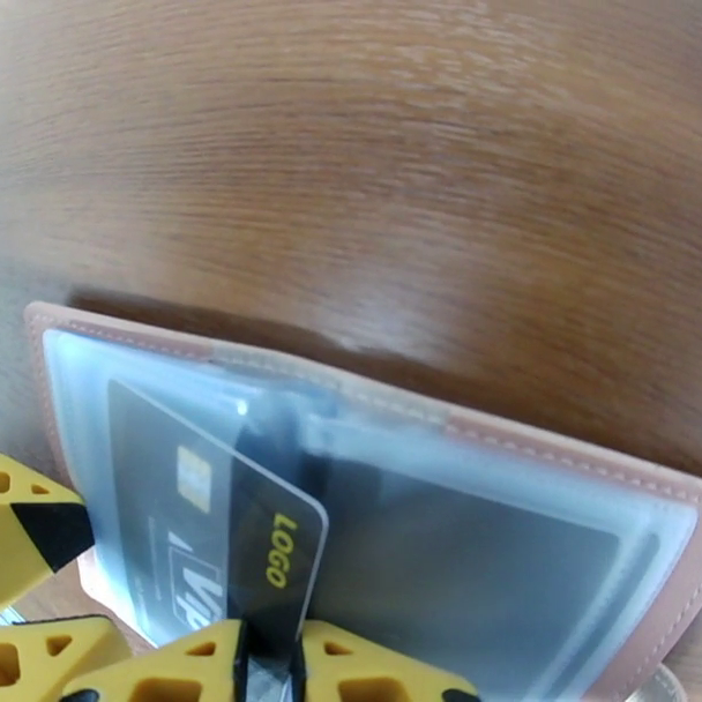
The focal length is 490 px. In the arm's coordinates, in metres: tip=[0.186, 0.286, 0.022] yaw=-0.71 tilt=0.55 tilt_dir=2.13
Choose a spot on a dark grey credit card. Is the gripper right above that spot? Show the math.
Dark grey credit card: at (213, 518)
Spot straight below the gripper: (295, 625)
Error right in the image ≈ -0.018 m
Error up in the image ≈ 0.021 m
Image right, in the arm's axes = (cos(yaw), sin(yaw)) = (cos(-0.71), sin(-0.71)) = (0.758, -0.652)
Image up, in the arm's axes = (-sin(yaw), cos(yaw)) = (0.652, 0.758)
Move = error right · image right + error up · image up = -0.018 · (0.758, -0.652) + 0.021 · (0.652, 0.758) = (0.000, 0.028) m
Goal = tip + move = (0.186, 0.286) + (0.000, 0.028) = (0.186, 0.314) m
Distance to move = √(0.000² + 0.028²) = 0.028 m
Lined up (within 0.02 m)? 0.028 ≥ 0.02, so no
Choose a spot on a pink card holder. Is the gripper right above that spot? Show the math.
Pink card holder: at (569, 457)
Spot straight below the gripper: (295, 625)
Error right in the image ≈ 0.042 m
Error up in the image ≈ 0.044 m
Image right, in the arm's axes = (cos(yaw), sin(yaw)) = (cos(-0.71), sin(-0.71)) = (0.758, -0.652)
Image up, in the arm's axes = (-sin(yaw), cos(yaw)) = (0.652, 0.758)
Move = error right · image right + error up · image up = 0.042 · (0.758, -0.652) + 0.044 · (0.652, 0.758) = (0.061, 0.006) m
Goal = tip + move = (0.186, 0.286) + (0.061, 0.006) = (0.247, 0.292) m
Distance to move = √(0.061² + 0.006²) = 0.061 m
Lined up (within 0.02 m)? 0.061 ≥ 0.02, so no
